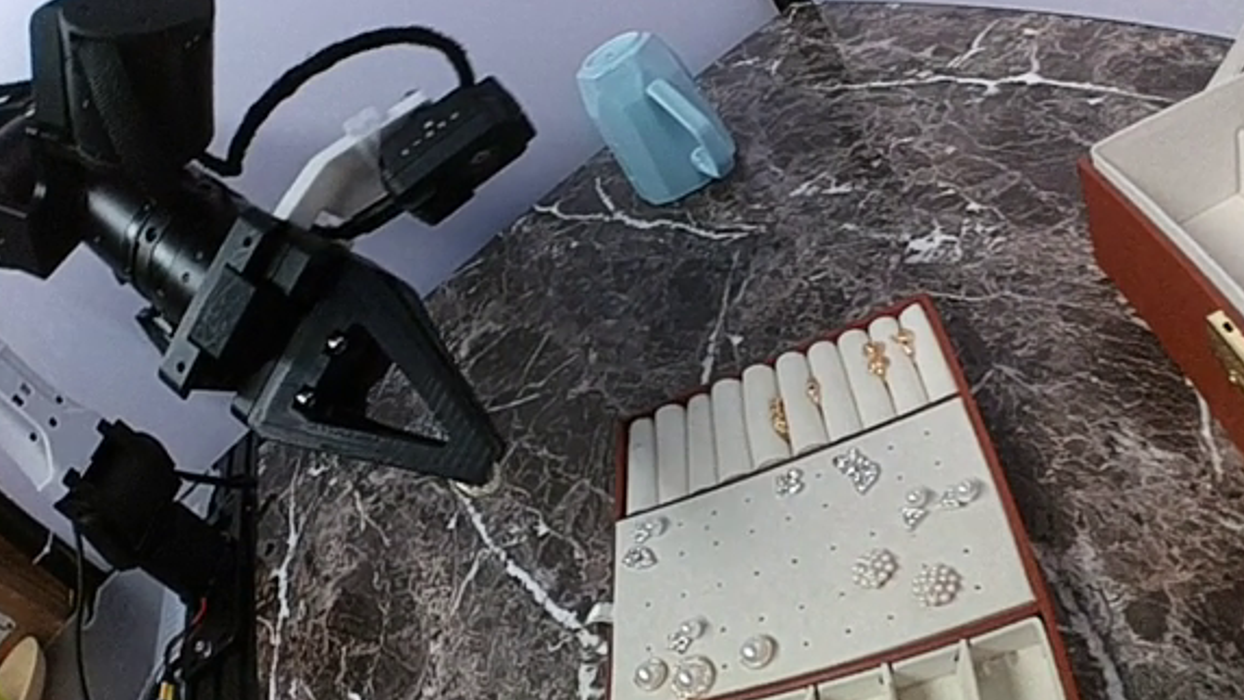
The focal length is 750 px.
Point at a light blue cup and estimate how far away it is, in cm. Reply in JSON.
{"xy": [670, 144], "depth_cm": 49.9}
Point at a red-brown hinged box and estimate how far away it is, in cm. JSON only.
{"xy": [1201, 190], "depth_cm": 24.2}
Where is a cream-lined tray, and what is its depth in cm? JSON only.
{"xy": [825, 568], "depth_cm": 23.9}
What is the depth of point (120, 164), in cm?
21.9
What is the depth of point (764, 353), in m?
0.366
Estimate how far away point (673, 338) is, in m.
0.417
